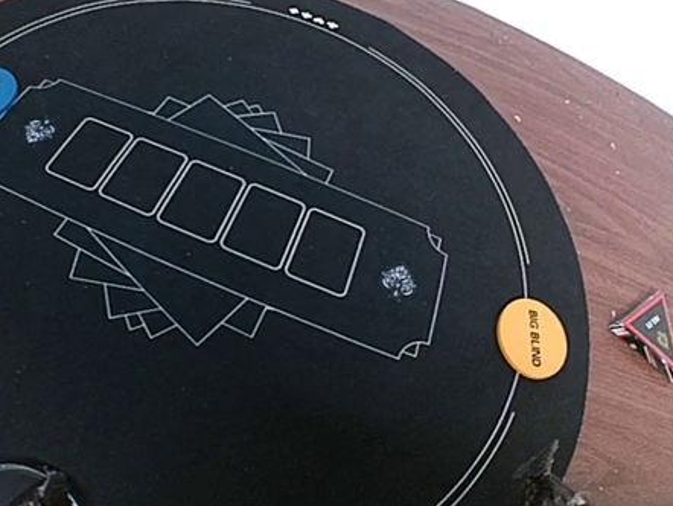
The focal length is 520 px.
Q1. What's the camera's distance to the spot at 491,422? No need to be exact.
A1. 10 inches

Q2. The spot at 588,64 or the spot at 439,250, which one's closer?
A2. the spot at 439,250

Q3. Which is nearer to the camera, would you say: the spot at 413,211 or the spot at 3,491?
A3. the spot at 3,491

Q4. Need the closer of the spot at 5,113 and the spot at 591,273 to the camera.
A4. the spot at 5,113

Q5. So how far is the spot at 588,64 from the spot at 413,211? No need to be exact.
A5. 14 inches

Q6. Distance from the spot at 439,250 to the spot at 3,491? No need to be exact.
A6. 10 inches

